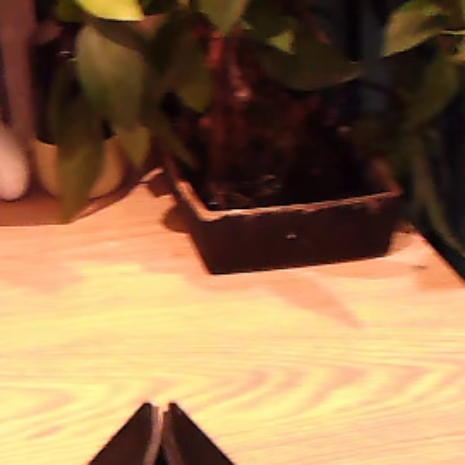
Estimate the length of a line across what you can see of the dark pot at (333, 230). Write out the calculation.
Actual size ≈ 12.3 cm
Edges: (185, 216), (398, 219)
Size in pixels = √((398 − 185)² + (219 − 216)²) = 213 px
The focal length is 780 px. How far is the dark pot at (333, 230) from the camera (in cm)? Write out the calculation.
Depth = focal length × actual size ÷ size in pixels = 780 × 12.3 ÷ 213 = 45.0 cm
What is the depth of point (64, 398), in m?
0.365
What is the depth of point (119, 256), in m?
0.484
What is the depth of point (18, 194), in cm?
55.6
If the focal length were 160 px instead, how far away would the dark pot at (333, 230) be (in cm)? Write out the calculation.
Depth = focal length × actual size ÷ size in pixels = 160 × 12.3 ÷ 213 = 9.2 cm
